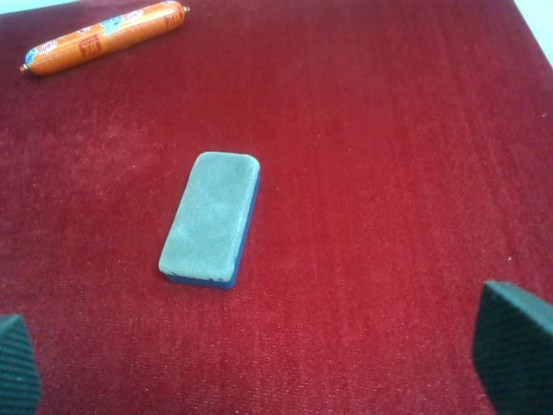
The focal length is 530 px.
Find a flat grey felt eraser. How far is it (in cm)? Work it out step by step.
Location: (210, 218)
Endpoints: (177, 209), (248, 227)
Size in the image = sqrt((248 - 177)^2 + (227 - 209)^2) = 73 px
True size: about 5.6 cm
Distance from the camera = focal length * true size / size in the image = 530 * 5.6 / 73 = 40.7 cm
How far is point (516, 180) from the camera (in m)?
0.432
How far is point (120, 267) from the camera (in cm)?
41.1
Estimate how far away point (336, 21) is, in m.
0.558
